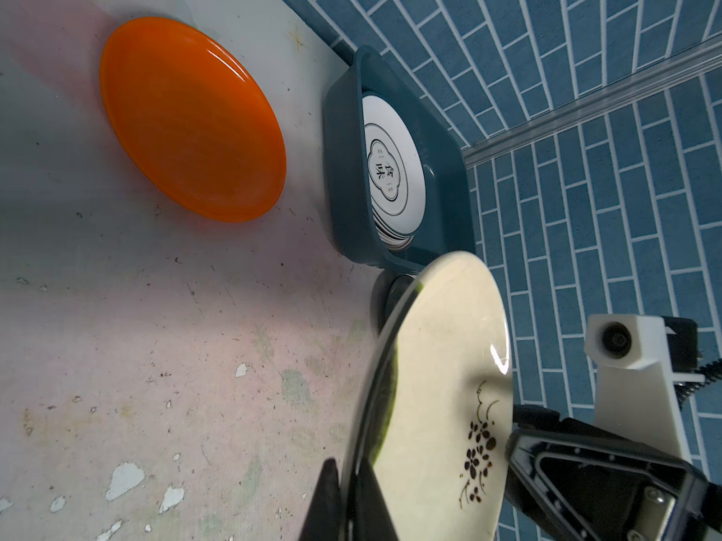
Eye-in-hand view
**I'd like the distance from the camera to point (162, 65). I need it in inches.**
Roughly 9.6 inches from the viewpoint.

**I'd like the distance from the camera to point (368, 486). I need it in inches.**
Roughly 2.9 inches from the viewpoint.

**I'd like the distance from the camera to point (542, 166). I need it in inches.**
Roughly 27.5 inches from the viewpoint.

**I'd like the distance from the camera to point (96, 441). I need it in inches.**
Roughly 6.8 inches from the viewpoint.

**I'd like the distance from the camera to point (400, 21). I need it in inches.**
Roughly 18.0 inches from the viewpoint.

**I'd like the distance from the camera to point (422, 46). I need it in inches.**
Roughly 19.6 inches from the viewpoint.

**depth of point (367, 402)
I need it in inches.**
Somewhere near 3.0 inches.

